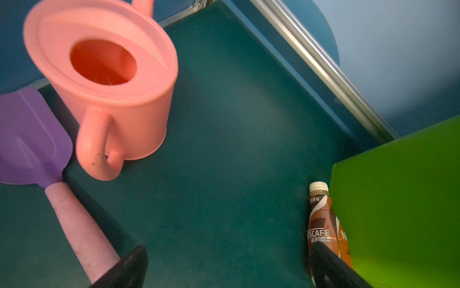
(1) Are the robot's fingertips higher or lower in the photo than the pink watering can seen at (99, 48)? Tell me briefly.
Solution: The robot's fingertips are lower in the photo.
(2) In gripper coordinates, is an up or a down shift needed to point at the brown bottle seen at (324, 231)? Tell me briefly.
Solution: It's down in the gripper's frame.
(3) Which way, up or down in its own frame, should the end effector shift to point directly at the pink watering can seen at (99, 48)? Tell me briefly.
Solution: Go up.
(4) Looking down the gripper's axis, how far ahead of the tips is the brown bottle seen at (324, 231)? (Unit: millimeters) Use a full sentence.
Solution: Depth-wise, along the approach, the brown bottle seen at (324, 231) lies in front of the fingers by 117 mm.
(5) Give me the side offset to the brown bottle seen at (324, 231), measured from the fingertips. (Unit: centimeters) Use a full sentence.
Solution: The left/right displacement of the brown bottle seen at (324, 231) relative to the tool tip is 15.7 cm to the right.
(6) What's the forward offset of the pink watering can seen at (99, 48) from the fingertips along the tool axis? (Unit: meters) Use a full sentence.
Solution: Only counting the approach direction, the pink watering can seen at (99, 48) is forward of the fingertip plane by 0.088 m.
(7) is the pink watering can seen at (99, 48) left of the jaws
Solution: Yes.
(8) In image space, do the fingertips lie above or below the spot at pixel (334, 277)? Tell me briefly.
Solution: The fingertips appear above the spot at pixel (334, 277) in the picture.
